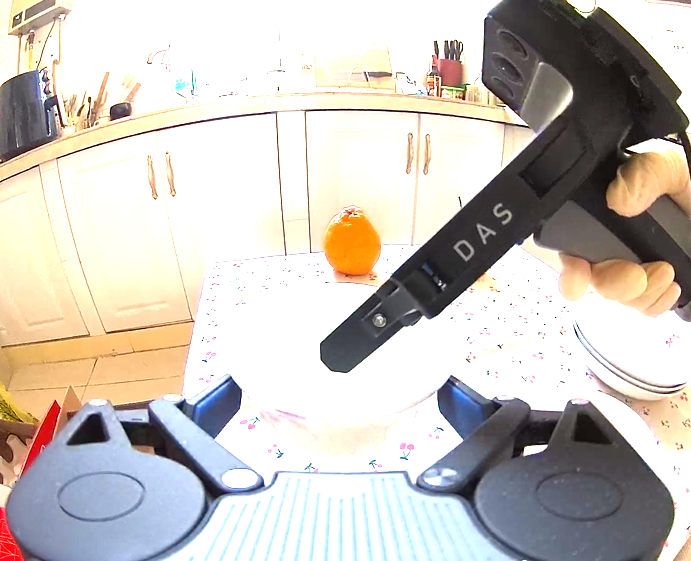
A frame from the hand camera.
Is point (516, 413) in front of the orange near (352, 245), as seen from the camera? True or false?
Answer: true
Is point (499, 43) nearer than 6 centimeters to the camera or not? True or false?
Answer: false
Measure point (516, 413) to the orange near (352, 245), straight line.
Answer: Straight line: 38.1 centimeters.
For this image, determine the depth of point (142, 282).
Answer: The depth is 103.3 centimeters.
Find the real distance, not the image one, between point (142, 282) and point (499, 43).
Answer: Best guess: 120.1 centimeters.
